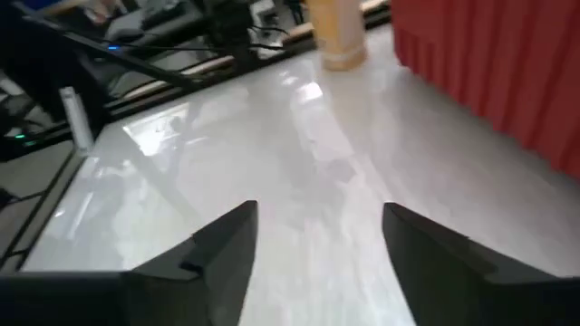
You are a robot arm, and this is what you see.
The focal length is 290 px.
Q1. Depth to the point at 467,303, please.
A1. 6.1 cm.

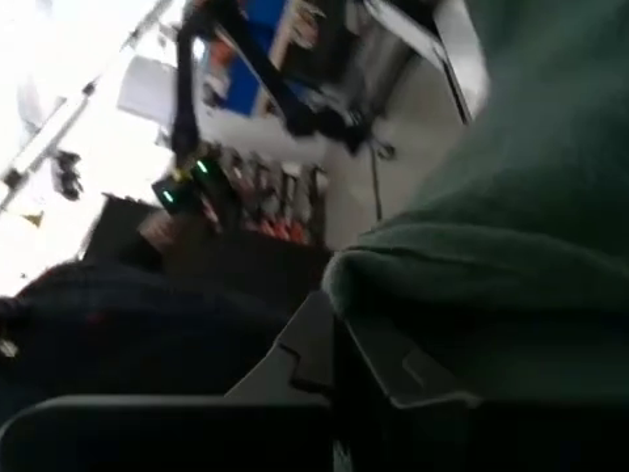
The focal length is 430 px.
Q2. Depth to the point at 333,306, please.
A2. 9.4 cm.

